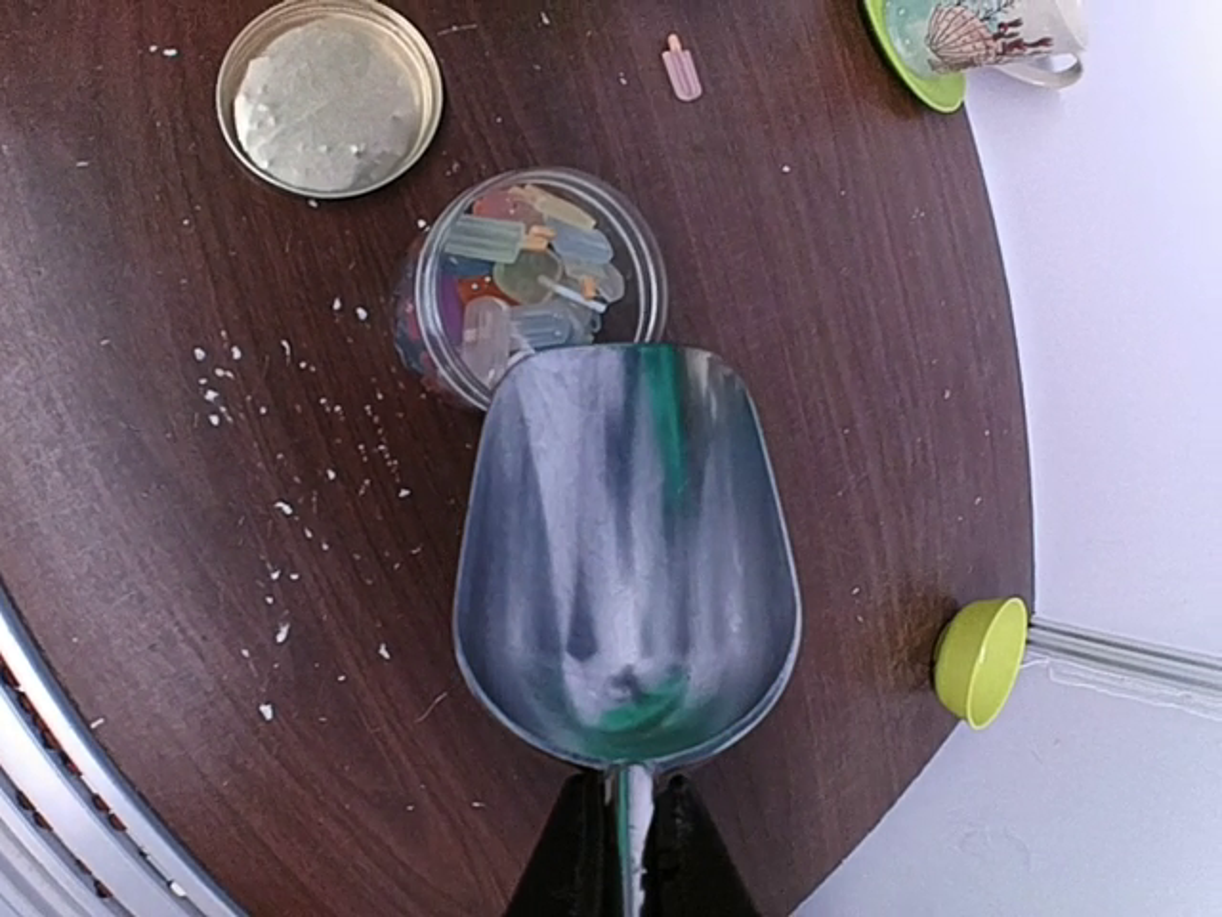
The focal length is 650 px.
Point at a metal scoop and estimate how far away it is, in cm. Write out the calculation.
Location: (631, 612)
Opposite edges: (455, 630), (799, 630)
Size in pixels = 799 - 455 = 344 px
Actual size: about 5.8 cm
Depth = focal length * actual size / size in pixels = 650 * 5.8 / 344 = 11.0 cm
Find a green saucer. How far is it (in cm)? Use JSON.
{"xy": [944, 94], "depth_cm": 41.3}
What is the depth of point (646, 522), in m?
0.114
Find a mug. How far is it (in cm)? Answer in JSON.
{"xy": [940, 37], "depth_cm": 35.5}
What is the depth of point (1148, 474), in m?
0.480
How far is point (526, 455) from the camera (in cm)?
12.2
